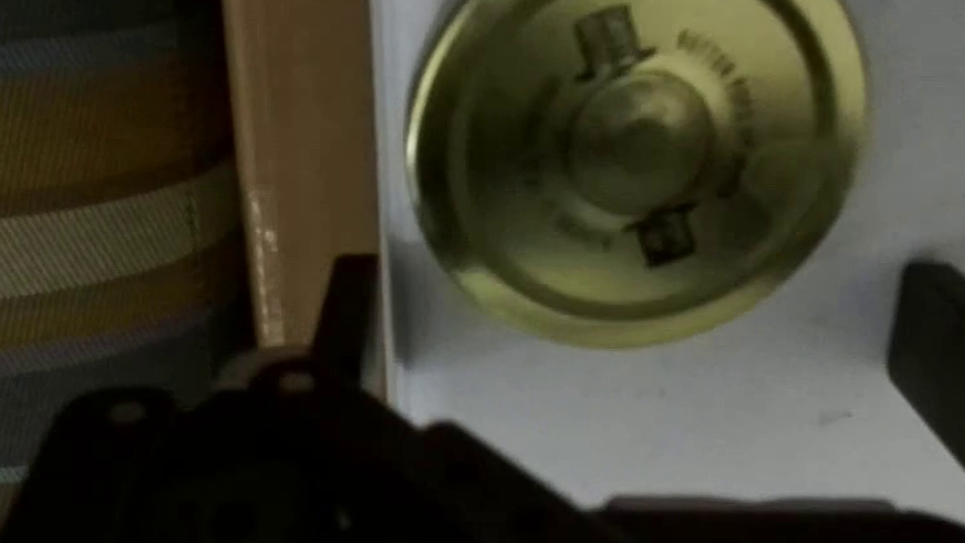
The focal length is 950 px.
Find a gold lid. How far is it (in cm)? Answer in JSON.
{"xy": [635, 123], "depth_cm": 13.5}
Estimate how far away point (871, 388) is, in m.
0.17
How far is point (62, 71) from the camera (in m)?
0.18
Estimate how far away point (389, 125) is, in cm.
14.8
